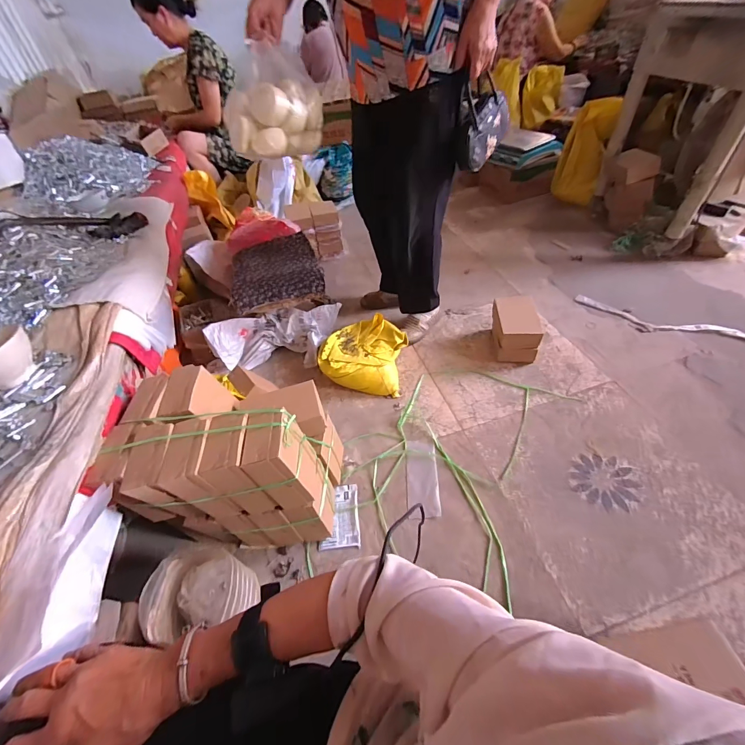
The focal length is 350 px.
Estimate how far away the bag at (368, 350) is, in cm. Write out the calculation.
Endpoints: (320, 346), (407, 346)
Real size ≈ 29.3 cm
Size in pixels = 407 - 320 = 87 px
Distance from the camera = focal length × real size / size in pixels = 350 × 29.3 / 87 = 117.9 cm
